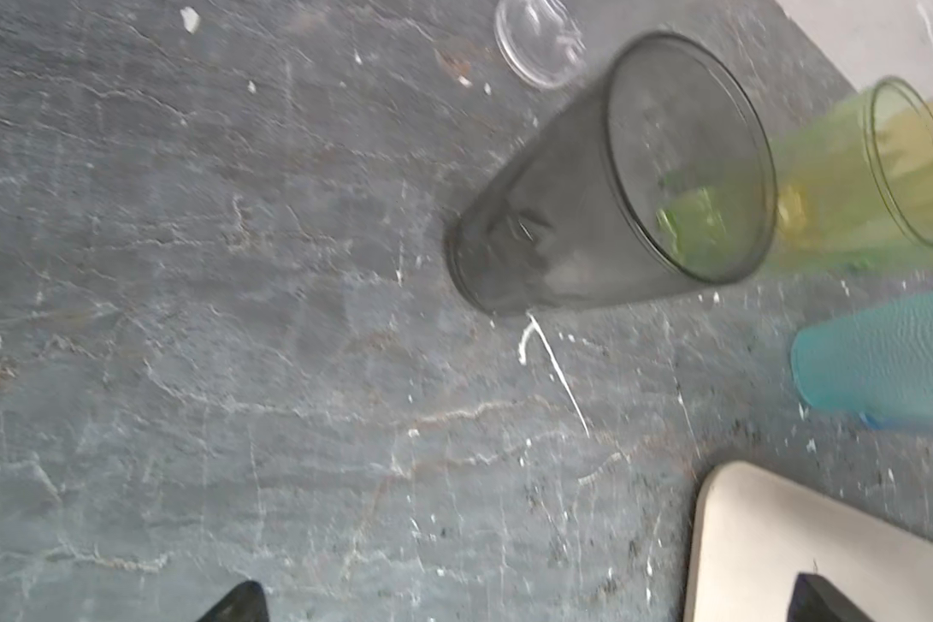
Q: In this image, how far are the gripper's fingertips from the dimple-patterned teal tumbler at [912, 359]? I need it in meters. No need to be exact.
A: 0.35 meters in a straight line.
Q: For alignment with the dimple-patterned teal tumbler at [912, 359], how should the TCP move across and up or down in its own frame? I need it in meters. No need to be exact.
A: Move 0.24 meters right and 0.11 meters down.
